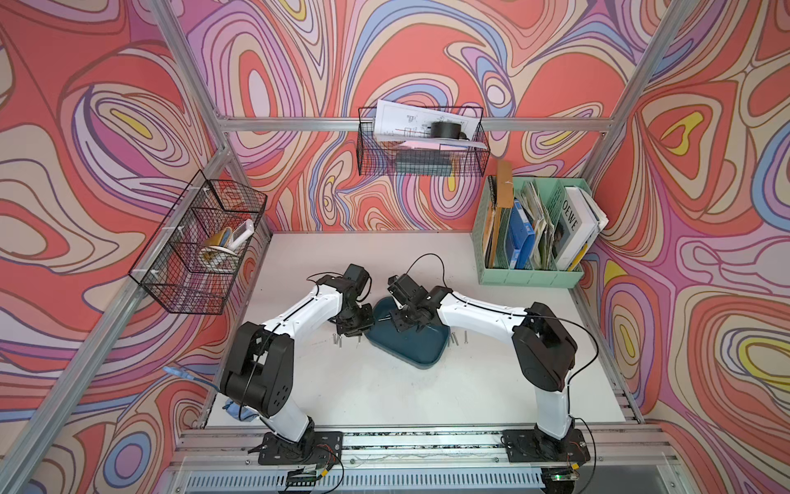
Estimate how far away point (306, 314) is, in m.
0.543
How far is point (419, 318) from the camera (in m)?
0.663
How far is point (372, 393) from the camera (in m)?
0.844
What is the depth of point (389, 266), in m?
1.263
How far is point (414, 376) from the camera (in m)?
0.865
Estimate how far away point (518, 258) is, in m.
0.993
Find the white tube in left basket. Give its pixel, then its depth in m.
(241, 234), 0.756 m
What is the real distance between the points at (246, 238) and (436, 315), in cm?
50.5
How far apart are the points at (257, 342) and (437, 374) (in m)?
0.545
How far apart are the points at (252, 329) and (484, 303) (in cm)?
42.0
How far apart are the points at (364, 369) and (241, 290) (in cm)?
54.0
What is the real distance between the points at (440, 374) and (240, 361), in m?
0.576
